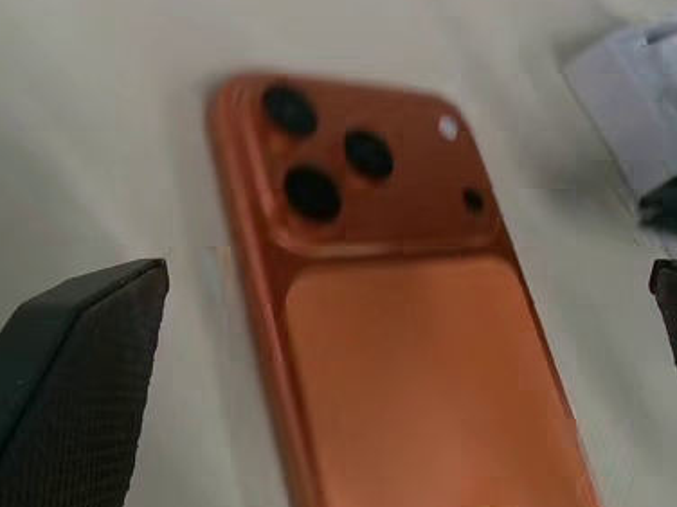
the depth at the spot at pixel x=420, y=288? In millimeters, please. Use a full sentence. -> The distance between the lens and the spot at pixel x=420, y=288 is 160 millimeters.
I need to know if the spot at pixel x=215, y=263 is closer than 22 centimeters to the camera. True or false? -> True
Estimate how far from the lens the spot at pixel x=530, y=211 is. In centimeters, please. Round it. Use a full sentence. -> The spot at pixel x=530, y=211 is at a depth of 21 centimeters.
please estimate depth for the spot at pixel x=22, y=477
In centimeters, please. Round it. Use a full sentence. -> The spot at pixel x=22, y=477 sits 6 centimeters from the camera.
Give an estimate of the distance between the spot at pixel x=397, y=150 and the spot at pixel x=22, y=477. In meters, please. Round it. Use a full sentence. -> The estimated distance from the spot at pixel x=22, y=477 to the spot at pixel x=397, y=150 is 0.12 meters.
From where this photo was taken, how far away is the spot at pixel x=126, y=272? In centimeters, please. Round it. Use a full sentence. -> From the lens, the spot at pixel x=126, y=272 is about 9 centimeters away.
